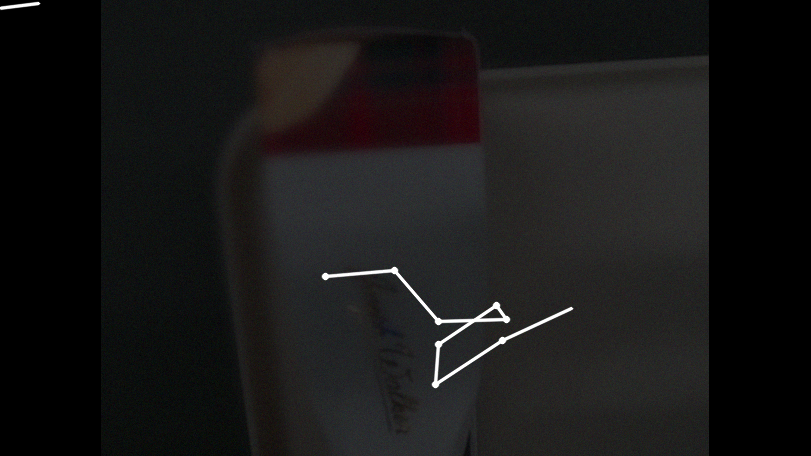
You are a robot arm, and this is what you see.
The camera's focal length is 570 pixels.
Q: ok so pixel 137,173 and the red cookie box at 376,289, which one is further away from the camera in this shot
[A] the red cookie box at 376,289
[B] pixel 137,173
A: B
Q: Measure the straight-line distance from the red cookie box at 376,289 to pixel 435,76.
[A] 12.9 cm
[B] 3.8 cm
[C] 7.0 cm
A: B
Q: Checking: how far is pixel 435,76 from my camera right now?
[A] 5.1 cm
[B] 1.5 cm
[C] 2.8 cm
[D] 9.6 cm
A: D
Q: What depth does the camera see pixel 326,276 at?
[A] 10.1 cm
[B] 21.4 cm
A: A
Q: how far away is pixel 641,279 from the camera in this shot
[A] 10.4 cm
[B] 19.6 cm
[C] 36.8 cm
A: B
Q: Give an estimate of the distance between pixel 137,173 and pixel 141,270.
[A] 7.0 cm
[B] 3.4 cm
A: B
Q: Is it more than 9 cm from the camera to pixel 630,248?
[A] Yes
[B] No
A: A
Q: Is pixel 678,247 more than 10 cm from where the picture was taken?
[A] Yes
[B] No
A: A
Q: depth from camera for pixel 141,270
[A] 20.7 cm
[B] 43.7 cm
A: A
